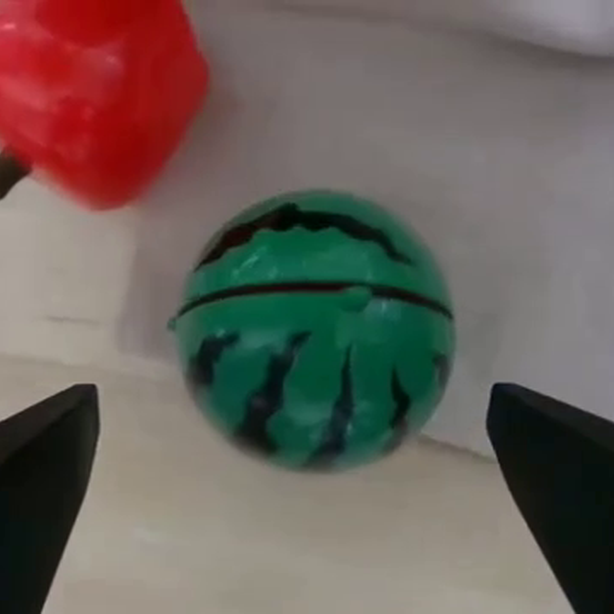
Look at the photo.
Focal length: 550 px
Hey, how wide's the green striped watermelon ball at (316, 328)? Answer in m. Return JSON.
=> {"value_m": 0.058}
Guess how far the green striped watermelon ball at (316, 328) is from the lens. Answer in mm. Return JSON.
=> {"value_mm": 102}
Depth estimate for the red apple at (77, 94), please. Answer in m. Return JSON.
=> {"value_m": 0.122}
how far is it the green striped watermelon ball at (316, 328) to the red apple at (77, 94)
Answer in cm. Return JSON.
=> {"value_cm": 7.4}
